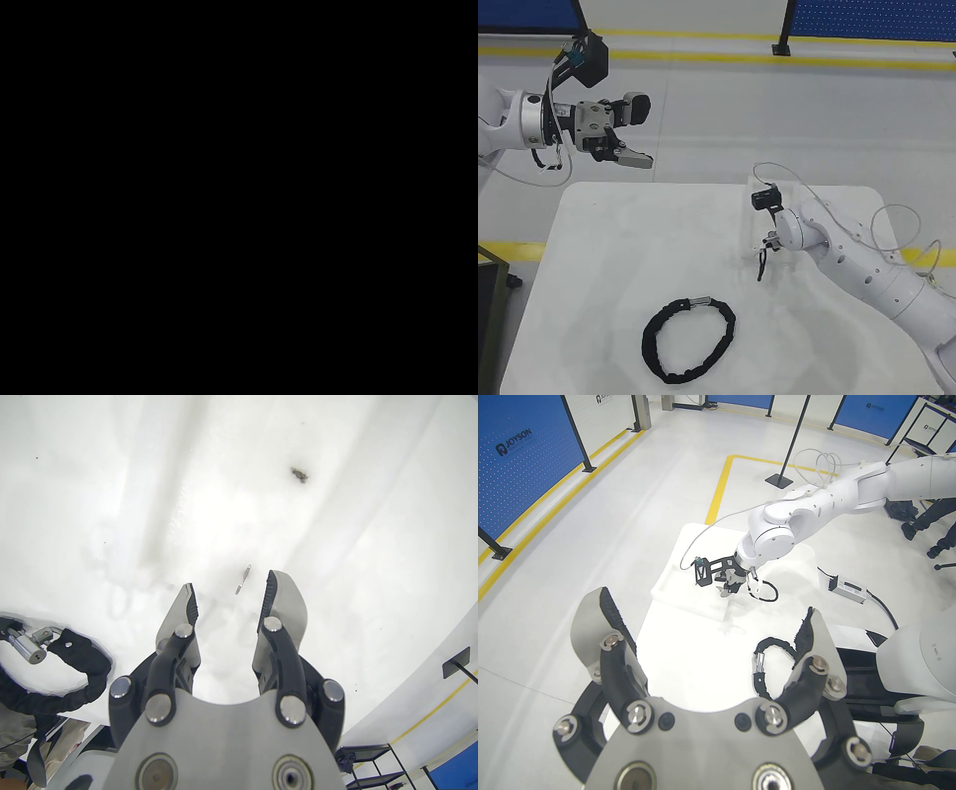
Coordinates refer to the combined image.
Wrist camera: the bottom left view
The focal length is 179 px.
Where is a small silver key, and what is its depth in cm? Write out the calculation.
Location: (244, 578)
Opposite edges: (236, 594), (250, 564)
Size in the image = sqrt((250 - 236)^2 + (594 - 564)^2) = 33 px
True size: about 3.4 cm
Distance = focal length * true size / size in the image = 179 * 3.4 / 33 = 18.4 cm
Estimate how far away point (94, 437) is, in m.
0.133
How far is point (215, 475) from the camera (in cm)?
13.9
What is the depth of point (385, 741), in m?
1.893
